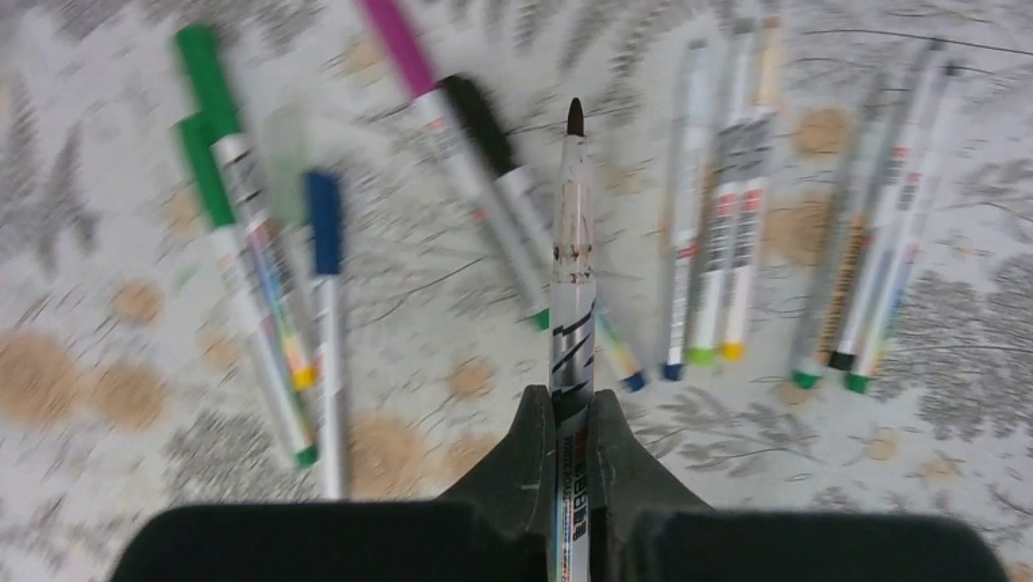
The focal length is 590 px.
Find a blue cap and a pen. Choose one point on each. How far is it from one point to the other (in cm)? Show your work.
Blue cap: at (323, 202), depth ≈ 22.1 cm
Pen: at (233, 257), depth ≈ 22.4 cm
Offset in the image plane ≈ 4.2 cm
Depth offset = 22.4 - 22.1 = 0.3 cm
Distance = √(offset in the image plane² + depth offset²) = √(4.2² + 0.3²) = 4.2 cm
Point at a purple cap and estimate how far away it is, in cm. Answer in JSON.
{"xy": [407, 48], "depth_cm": 21.6}
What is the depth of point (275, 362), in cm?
23.1
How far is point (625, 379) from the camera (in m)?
0.24
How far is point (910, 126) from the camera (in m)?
0.23
